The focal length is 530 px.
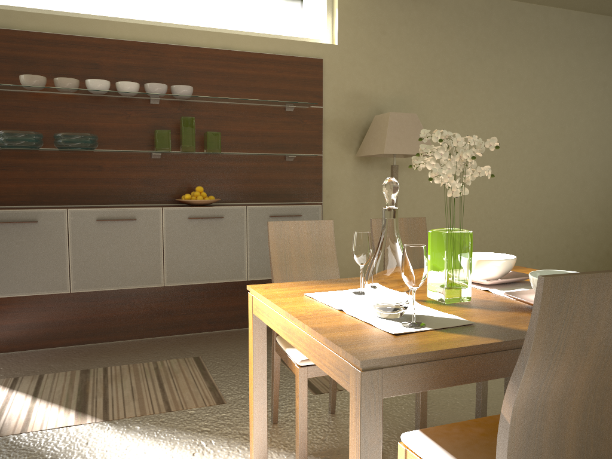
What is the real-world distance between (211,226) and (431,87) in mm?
2496

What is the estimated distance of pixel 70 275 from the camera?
357 centimetres

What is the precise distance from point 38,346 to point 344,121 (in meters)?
3.01

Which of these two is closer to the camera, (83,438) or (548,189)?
(83,438)

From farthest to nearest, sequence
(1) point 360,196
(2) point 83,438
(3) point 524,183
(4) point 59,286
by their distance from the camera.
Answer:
(3) point 524,183, (1) point 360,196, (4) point 59,286, (2) point 83,438

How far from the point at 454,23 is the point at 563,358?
14.8ft

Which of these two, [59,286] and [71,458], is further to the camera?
[59,286]

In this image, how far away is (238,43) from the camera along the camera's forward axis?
13.9ft

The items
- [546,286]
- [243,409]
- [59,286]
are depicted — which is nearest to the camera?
[546,286]

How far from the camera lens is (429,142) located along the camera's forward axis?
437 cm

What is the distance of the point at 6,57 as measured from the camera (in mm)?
3631

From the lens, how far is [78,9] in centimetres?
391

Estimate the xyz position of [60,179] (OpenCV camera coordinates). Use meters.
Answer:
(-1.77, -0.36, 3.81)

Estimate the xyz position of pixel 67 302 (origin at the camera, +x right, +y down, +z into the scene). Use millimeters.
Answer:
(-1751, 534, 3896)

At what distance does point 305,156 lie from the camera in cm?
431

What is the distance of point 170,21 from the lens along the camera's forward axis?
13.6 feet

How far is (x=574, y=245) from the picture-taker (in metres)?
5.76

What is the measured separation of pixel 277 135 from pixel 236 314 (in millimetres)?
1515

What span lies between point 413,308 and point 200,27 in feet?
11.4

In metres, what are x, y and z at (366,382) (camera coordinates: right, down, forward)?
(0.14, 0.36, 1.25)

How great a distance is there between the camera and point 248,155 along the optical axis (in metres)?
4.13

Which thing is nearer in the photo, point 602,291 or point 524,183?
point 602,291

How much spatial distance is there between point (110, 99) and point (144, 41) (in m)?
0.52
